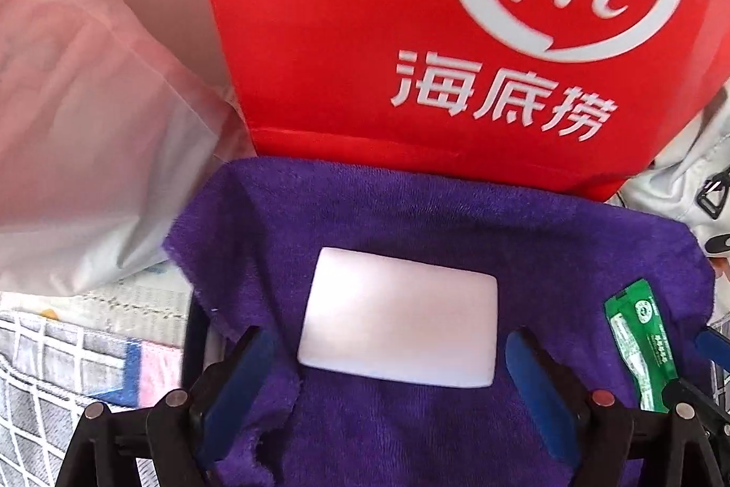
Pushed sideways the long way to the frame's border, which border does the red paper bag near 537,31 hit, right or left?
left
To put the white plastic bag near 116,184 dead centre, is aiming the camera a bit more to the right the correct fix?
no
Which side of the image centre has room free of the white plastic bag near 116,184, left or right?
right
